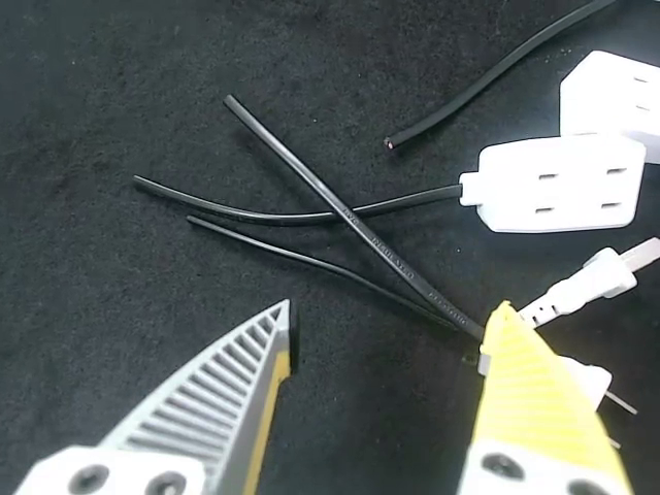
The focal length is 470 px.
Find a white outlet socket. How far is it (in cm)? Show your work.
Pixel: (557, 185)
Edge pixels: (550, 137), (556, 231)
Size in the image = sqrt((556 - 550)^2 + (231 - 137)^2) = 94 px
Real size ≈ 3.2 cm
Distance = focal length * real size / size in the image = 470 * 3.2 / 94 = 16.0 cm
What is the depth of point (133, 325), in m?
0.171
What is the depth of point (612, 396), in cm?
15.6
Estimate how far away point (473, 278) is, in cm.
17.2
